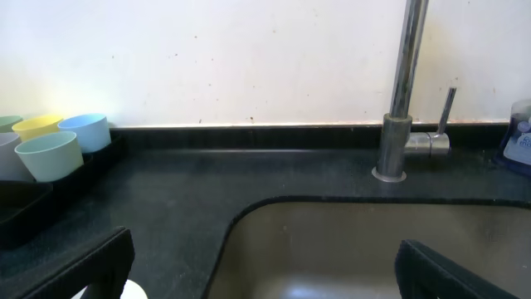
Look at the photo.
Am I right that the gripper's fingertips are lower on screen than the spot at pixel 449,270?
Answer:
No
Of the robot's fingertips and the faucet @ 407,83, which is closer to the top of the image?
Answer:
The faucet @ 407,83
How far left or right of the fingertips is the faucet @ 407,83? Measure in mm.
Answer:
Right by 161 millimetres
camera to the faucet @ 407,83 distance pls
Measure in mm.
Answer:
340 millimetres
